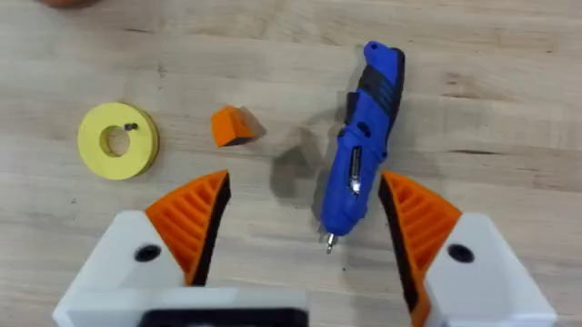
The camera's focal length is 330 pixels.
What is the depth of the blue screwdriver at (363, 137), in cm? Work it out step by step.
Real size ≈ 20.1 cm
Edge pixels: (340, 235), (386, 46)
Apparent size = sqrt((386 - 340)^2 + (235 - 46)^2) = 195 px
Distance from the camera = focal length * real size / apparent size = 330 * 20.1 / 195 = 34.0 cm
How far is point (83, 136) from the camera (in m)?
0.39
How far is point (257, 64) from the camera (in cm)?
38.2
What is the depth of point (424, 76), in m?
0.37
